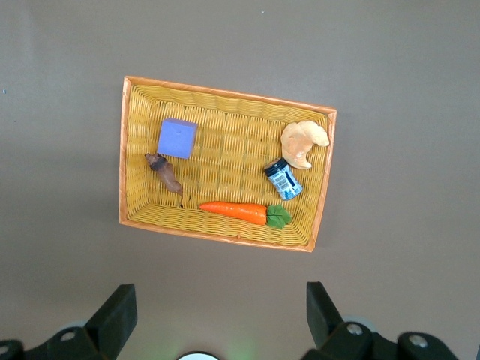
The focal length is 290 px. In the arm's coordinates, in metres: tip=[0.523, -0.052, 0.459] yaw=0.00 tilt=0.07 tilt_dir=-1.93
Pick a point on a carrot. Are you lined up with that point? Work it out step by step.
Carrot: at (275, 217)
Going straight down, the gripper lands at: (239, 171)
Offset right in the picture ≈ 0.071 m
Offset up in the picture ≈ -0.090 m
Picture right, in the arm's axes = (cos(yaw), sin(yaw)) = (cos(0.00), sin(0.00)) = (1.000, 0.000)
Picture up, in the arm's axes = (-sin(yaw), cos(yaw)) = (0.000, 1.000)
Move = offset right * picture right + offset up * picture up = 0.071 * (1.000, 0.000) + (-0.090) * (0.000, 1.000) = (0.071, -0.090) m
New position = tip + move = (0.523, -0.052) + (0.071, -0.090) = (0.594, -0.142) m
Distance to move = sqrt(0.071^2 + (-0.090)^2) = 0.115 m
Lined up (within 0.02 m)? 0.115 >= 0.02, so no
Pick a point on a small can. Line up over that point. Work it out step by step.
Small can: at (279, 172)
Going straight down, the gripper lands at: (239, 171)
Offset right in the picture ≈ 0.077 m
Offset up in the picture ≈ 0.001 m
Picture right, in the arm's axes = (cos(yaw), sin(yaw)) = (cos(0.00), sin(0.00)) = (1.000, 0.000)
Picture up, in the arm's axes = (-sin(yaw), cos(yaw)) = (0.000, 1.000)
Move = offset right * picture right + offset up * picture up = 0.077 * (1.000, 0.000) + 0.001 * (0.000, 1.000) = (0.077, 0.001) m
New position = tip + move = (0.523, -0.052) + (0.077, 0.001) = (0.600, -0.051) m
Distance to move = sqrt(0.077^2 + 0.001^2) = 0.077 m
Lined up already (within 0.02 m)? 0.077 >= 0.02, so no
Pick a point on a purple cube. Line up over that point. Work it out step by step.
Purple cube: at (177, 133)
Going straight down, the gripper lands at: (239, 171)
Offset right in the picture ≈ -0.112 m
Offset up in the picture ≈ 0.080 m
Picture right, in the arm's axes = (cos(yaw), sin(yaw)) = (cos(0.00), sin(0.00)) = (1.000, 0.000)
Picture up, in the arm's axes = (-sin(yaw), cos(yaw)) = (0.000, 1.000)
Move = offset right * picture right + offset up * picture up = -0.112 * (1.000, 0.000) + 0.080 * (0.000, 1.000) = (-0.112, 0.080) m
New position = tip + move = (0.523, -0.052) + (-0.112, 0.080) = (0.411, 0.028) m
Distance to move = sqrt((-0.112)^2 + 0.080^2) = 0.138 m
Lined up already (within 0.02 m)? 0.138 >= 0.02, so no
